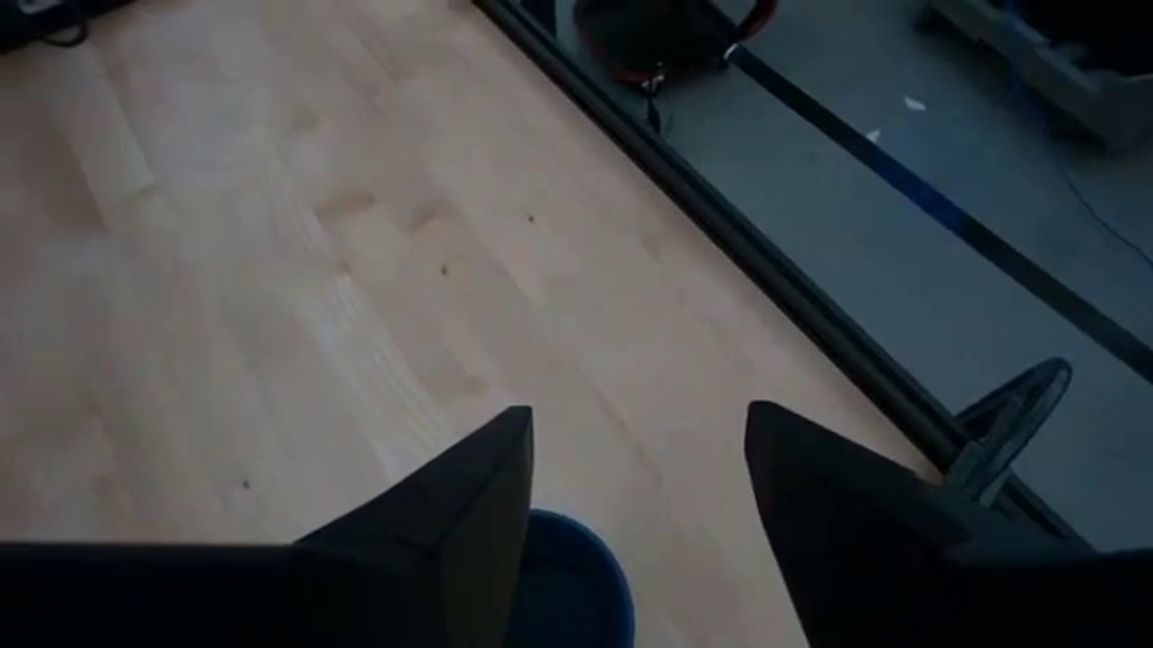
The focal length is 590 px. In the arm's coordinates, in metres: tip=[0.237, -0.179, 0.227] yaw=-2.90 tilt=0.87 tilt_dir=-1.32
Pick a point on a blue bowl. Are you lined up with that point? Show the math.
Blue bowl: pixel (575, 580)
Where the gripper would land if lowered vertically: (614, 540)
Error right in the picture ≈ -0.015 m
Error up in the picture ≈ -0.011 m
Picture right, in the arm's axes = (cos(yaw), sin(yaw)) = (cos(-2.90), sin(-2.90)) = (-0.971, -0.239)
Picture up, in the arm's axes = (-sin(yaw), cos(yaw)) = (0.239, -0.971)
Move = error right × picture right + error up × picture up = -0.015 × (-0.971, -0.239) + (-0.011) × (0.239, -0.971) = (0.012, 0.014) m
Target = tip + move = (0.237, -0.179) + (0.012, 0.014) = (0.249, -0.165) m
Length of the move = √(0.012² + 0.014²) = 0.018 m
Lined up (within 0.02 m)? 0.018 < 0.02, so yes
